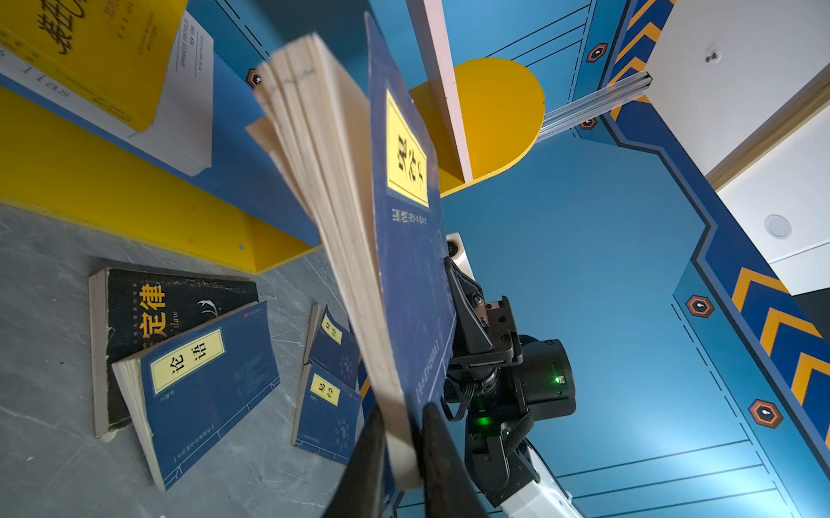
Query: To get the yellow book centred in the shot as soon as possible, should the camera turn right or left?
Result: left
Query: When the gripper slides sideways to push the yellow book, which side of the gripper leads, right or left, from the camera's view?
Result: left
